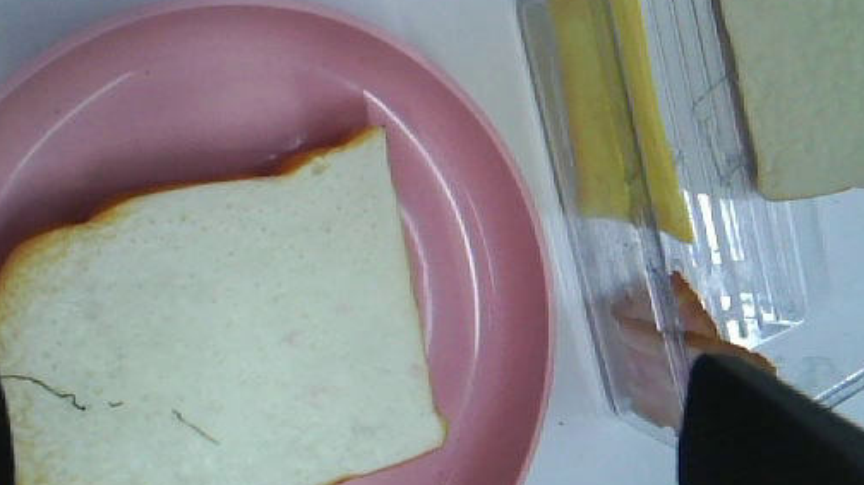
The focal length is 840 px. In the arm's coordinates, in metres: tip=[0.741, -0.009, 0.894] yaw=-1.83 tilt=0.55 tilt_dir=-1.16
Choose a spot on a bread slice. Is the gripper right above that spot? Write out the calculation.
Bread slice: at (206, 353)
Going straight down, the gripper lands at: (135, 291)
Error right in the image: about 0.021 m
Error up in the image: about -0.019 m
Image right, in the arm's axes = (cos(yaw), sin(yaw)) = (cos(-1.83), sin(-1.83)) = (-0.256, -0.967)
Image up, in the arm's axes = (-sin(yaw), cos(yaw)) = (0.967, -0.256)
Move = error right * image right + error up * image up = 0.021 * (-0.256, -0.967) + (-0.019) * (0.967, -0.256) = (-0.024, -0.015) m
Goal = tip + move = (0.741, -0.009) + (-0.024, -0.015) = (0.717, -0.024) m
Length of the move = sqrt((-0.024)^2 + (-0.015)^2) = 0.028 m
Lined up (within 0.02 m)? 0.028 >= 0.02, so no
